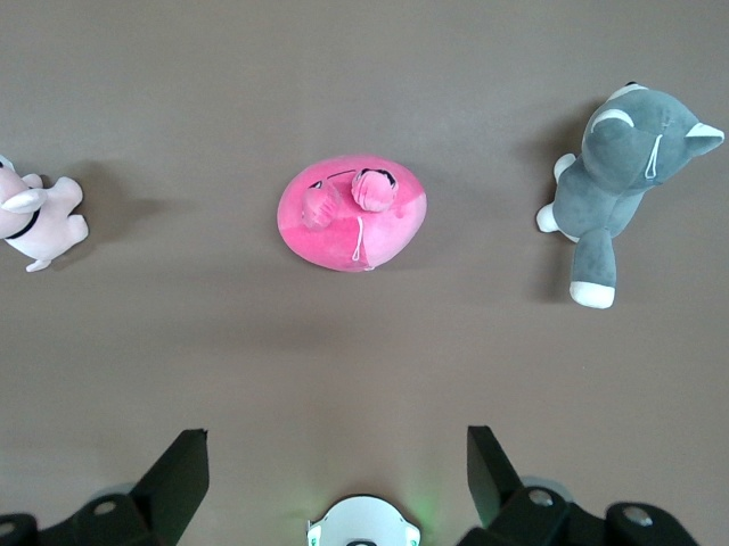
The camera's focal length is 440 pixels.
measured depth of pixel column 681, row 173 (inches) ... 24
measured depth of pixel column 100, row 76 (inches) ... 24
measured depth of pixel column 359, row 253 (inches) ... 21
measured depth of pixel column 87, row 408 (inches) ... 28
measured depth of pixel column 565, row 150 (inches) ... 24
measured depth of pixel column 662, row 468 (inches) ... 28
